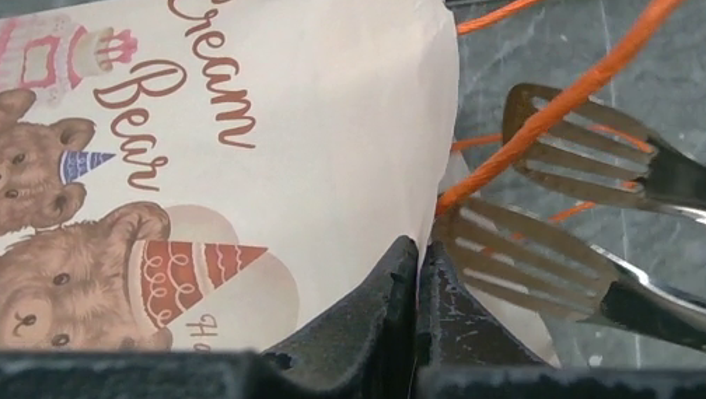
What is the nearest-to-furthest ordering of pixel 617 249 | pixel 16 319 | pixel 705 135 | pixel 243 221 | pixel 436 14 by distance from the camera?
pixel 436 14 < pixel 243 221 < pixel 16 319 < pixel 617 249 < pixel 705 135

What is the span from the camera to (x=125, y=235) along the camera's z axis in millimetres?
223

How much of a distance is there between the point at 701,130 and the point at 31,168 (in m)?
0.390

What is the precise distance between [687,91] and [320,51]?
31.8cm

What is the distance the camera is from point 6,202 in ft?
0.803

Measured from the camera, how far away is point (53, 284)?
0.747 ft

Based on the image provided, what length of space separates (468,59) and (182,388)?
0.392 meters

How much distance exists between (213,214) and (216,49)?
61 millimetres

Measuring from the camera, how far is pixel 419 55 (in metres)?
0.184

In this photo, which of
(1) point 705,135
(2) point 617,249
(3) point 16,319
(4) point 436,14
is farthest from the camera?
(1) point 705,135

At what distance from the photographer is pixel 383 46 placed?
7.57 inches

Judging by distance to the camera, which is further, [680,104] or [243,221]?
[680,104]

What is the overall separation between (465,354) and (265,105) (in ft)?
0.486

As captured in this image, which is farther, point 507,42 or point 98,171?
point 507,42

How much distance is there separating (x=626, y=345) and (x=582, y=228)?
0.073 meters

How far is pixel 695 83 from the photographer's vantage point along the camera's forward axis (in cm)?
40.4

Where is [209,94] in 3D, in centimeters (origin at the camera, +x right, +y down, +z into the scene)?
(-4.9, -3.7, 22.3)

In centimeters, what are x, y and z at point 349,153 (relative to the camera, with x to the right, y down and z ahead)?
(0.0, -1.5, 19.2)

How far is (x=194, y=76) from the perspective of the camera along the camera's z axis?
0.228 m

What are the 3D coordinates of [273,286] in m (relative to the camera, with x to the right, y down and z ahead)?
(-0.024, 0.027, 0.197)

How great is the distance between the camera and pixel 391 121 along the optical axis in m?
0.184

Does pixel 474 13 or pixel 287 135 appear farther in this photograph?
pixel 474 13

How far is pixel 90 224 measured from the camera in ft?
0.752
